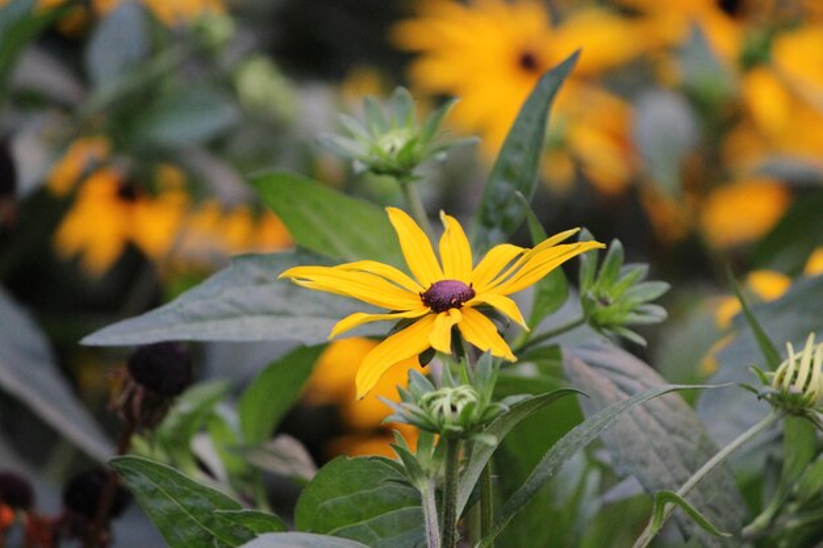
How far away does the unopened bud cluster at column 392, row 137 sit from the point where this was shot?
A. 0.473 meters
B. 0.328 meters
A
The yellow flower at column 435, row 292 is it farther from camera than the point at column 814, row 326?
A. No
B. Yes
A
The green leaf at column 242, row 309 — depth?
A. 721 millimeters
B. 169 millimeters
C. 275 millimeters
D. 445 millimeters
D
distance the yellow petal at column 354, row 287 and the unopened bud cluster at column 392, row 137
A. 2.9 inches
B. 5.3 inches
A
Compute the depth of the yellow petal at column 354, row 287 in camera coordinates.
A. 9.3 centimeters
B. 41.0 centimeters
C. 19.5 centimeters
B
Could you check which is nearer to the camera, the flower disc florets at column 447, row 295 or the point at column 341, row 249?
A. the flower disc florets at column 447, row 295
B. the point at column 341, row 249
A
